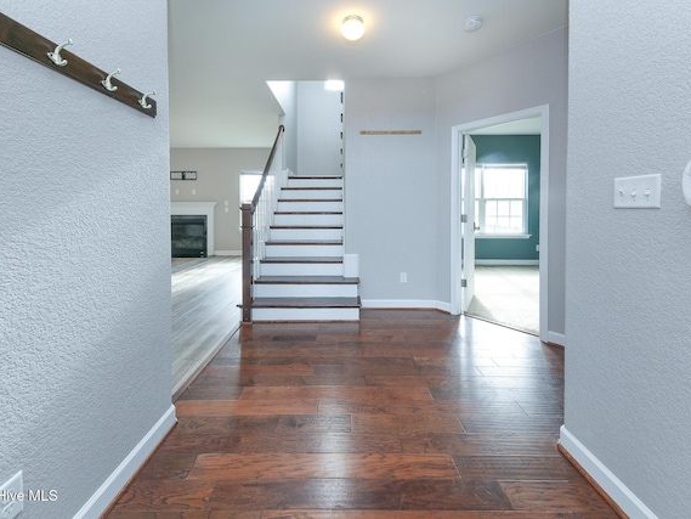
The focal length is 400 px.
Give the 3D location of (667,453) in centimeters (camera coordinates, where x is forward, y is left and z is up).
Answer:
(113, -90, -54)

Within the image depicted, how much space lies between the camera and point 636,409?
1.26 meters

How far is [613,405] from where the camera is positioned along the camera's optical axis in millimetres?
1372

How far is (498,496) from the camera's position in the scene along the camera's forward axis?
4.53 ft

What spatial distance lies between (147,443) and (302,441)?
0.62m

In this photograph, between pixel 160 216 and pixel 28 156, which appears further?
pixel 160 216

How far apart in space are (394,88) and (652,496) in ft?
12.8

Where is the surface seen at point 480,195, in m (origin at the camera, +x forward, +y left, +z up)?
(8.07, -2.71, 1.30)

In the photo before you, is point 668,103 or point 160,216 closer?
point 668,103

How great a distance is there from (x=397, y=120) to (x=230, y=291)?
2.97m

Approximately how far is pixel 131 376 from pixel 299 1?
2.54 metres

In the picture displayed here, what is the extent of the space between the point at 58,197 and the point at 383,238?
341cm

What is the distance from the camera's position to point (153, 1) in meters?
1.61

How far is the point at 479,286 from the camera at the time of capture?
228 inches

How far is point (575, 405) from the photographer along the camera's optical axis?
1609mm

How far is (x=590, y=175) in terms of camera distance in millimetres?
1485

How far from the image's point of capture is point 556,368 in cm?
256

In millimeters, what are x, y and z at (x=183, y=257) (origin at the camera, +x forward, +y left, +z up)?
(9098, 3748, 57)

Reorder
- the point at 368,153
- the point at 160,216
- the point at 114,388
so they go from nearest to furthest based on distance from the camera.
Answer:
the point at 114,388 → the point at 160,216 → the point at 368,153

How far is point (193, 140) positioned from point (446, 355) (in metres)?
7.43

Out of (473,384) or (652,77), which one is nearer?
(652,77)

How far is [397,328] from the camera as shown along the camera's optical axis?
3.50 meters

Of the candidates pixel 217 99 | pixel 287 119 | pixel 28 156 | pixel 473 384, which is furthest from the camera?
pixel 287 119
